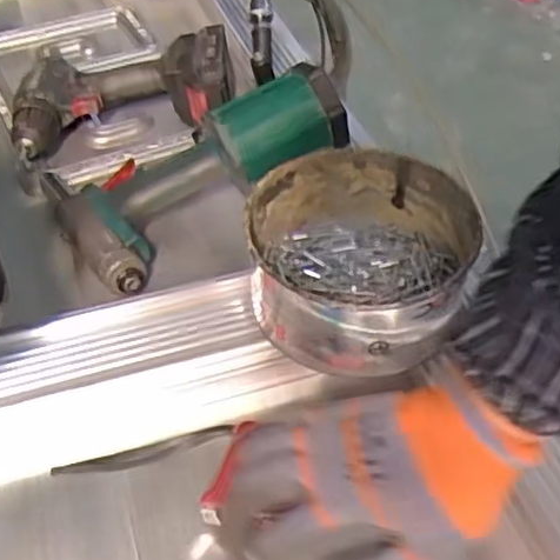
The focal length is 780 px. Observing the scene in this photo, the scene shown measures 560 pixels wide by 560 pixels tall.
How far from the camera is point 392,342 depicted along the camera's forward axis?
53.0 centimetres

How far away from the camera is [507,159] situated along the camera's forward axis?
6.125ft

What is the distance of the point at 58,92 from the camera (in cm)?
80.2

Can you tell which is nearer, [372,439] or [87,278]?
[372,439]

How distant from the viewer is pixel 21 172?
75.5cm

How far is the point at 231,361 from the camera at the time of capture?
0.571m

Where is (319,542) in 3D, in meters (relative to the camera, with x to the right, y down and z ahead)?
(0.020, 0.134, 0.405)

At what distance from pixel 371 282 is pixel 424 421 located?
18.0cm

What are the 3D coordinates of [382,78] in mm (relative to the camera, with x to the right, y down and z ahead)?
(266, -522, 2009)

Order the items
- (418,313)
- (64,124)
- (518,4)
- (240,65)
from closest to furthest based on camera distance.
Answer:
(418,313)
(64,124)
(240,65)
(518,4)

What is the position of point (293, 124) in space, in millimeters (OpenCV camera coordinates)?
(12, -138, 686)

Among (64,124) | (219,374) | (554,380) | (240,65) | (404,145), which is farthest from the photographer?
(404,145)

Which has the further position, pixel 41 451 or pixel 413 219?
pixel 413 219

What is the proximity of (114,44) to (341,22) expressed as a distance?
0.775 metres

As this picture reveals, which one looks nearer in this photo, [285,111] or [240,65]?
[285,111]

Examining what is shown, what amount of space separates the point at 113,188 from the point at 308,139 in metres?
0.182

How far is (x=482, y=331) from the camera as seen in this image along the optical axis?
40.4cm

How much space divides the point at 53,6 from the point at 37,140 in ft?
1.024

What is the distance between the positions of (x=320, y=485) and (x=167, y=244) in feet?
1.200

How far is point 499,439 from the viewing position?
40.6cm

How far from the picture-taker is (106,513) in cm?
51.7

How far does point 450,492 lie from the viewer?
1.331 ft

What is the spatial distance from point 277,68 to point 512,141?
114.5cm
